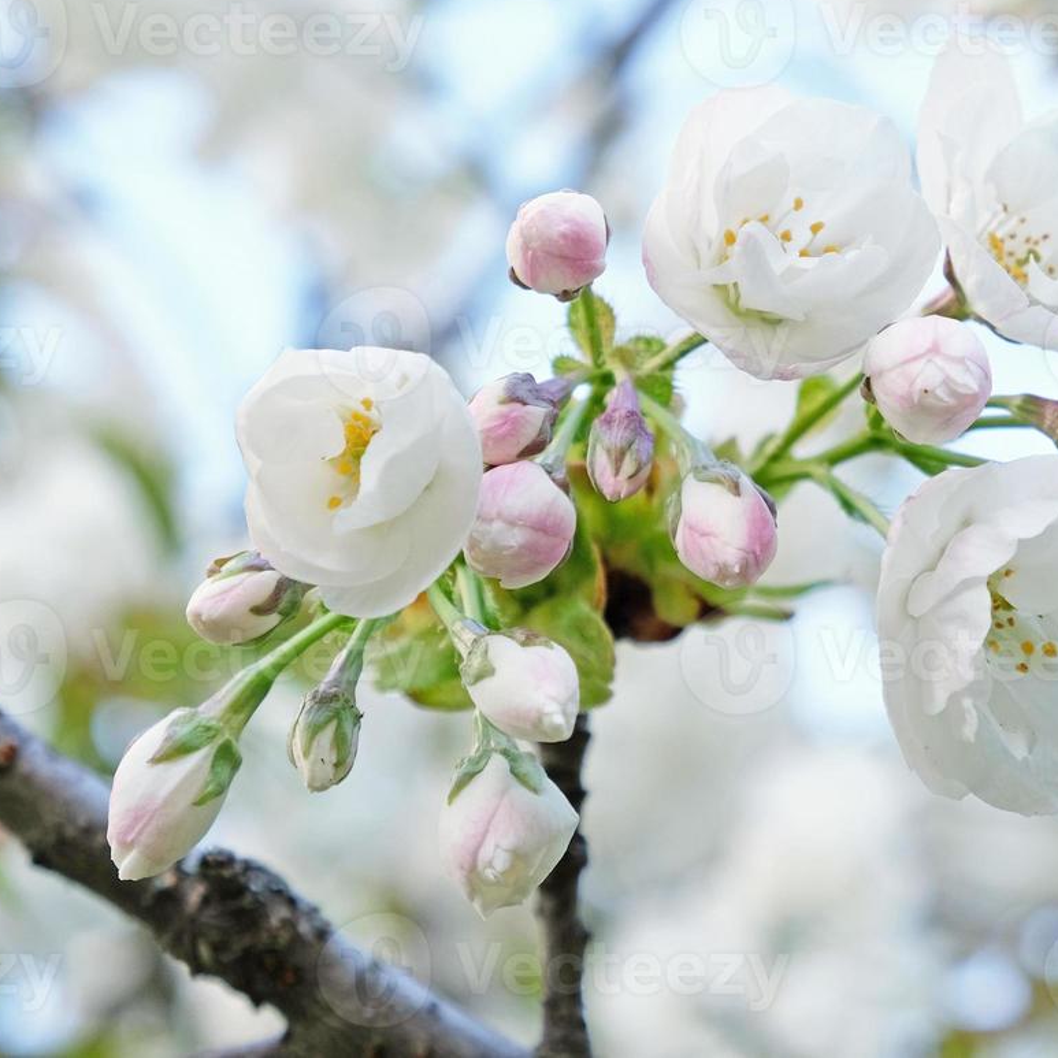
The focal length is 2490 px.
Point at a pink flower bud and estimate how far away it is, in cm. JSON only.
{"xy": [169, 793], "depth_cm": 25.7}
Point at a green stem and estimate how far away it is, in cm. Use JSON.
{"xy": [267, 674], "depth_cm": 26.4}
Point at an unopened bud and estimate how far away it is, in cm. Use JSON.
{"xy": [504, 832], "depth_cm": 25.1}
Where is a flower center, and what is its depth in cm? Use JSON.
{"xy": [783, 231], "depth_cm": 27.0}
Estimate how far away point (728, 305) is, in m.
0.265
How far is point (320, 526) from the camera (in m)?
0.250
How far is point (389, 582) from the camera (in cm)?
25.2
